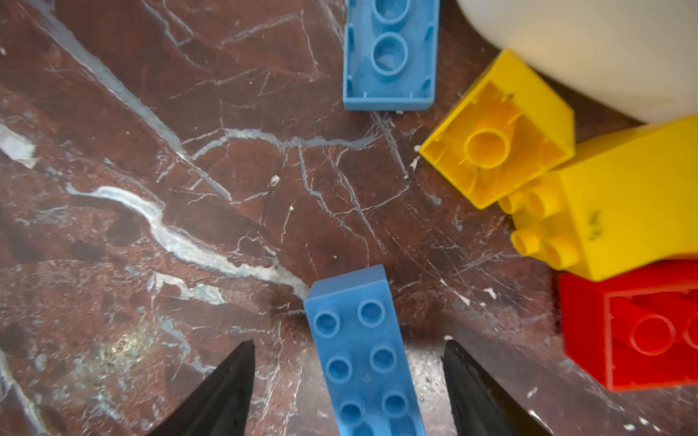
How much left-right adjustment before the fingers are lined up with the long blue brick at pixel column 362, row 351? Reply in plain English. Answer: Lining my fingers up with the long blue brick at pixel column 362, row 351 takes a sideways move of 0.2 inches to the right.
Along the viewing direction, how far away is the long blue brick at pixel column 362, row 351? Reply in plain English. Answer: The distance between the lens and the long blue brick at pixel column 362, row 351 is 3.4 inches.
